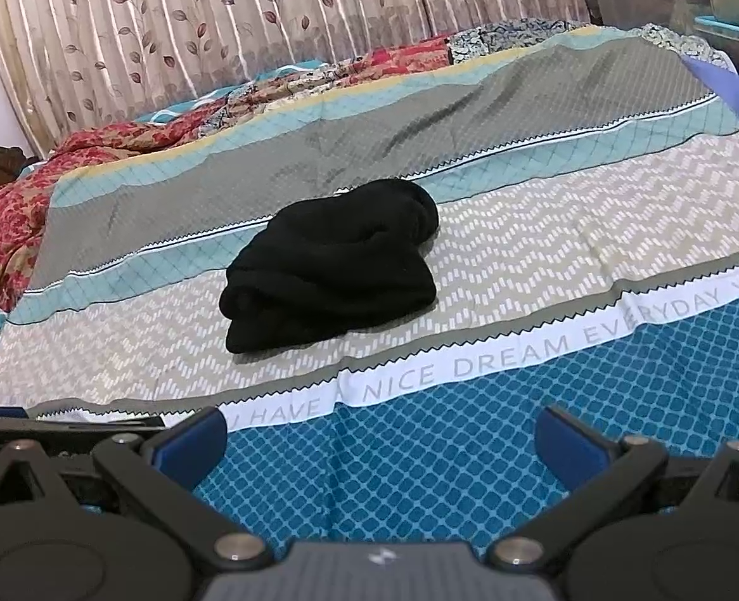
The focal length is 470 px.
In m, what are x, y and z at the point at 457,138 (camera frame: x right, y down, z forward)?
(0.130, -0.241, 0.668)

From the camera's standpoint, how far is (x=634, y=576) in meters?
0.04

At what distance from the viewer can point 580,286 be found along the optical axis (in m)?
0.38

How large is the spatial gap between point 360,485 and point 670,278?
0.30 m

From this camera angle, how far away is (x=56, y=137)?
1.36m

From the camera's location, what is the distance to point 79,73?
49.17 inches

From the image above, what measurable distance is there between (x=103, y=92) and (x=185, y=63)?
32.9 cm

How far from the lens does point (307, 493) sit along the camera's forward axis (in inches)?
12.16

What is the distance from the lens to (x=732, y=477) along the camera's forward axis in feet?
0.22

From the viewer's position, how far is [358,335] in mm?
444

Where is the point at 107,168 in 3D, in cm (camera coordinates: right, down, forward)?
(-60.9, -30.5, 94.7)

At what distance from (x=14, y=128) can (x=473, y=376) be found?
1.80 meters

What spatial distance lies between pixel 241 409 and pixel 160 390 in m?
0.12

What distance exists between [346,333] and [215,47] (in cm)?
120.4

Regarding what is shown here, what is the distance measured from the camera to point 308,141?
790mm

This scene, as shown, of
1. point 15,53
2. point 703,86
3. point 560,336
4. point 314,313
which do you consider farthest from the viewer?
point 15,53

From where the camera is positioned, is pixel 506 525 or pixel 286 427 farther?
pixel 286 427

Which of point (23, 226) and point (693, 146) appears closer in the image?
point (693, 146)

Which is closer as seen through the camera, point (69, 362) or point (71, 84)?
point (69, 362)

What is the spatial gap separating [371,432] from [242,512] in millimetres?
114

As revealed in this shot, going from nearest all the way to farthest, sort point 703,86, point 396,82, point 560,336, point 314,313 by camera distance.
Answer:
1. point 560,336
2. point 314,313
3. point 703,86
4. point 396,82

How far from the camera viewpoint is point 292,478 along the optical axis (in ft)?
1.07

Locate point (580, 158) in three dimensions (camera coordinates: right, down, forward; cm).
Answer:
(28.9, -19.6, 58.4)
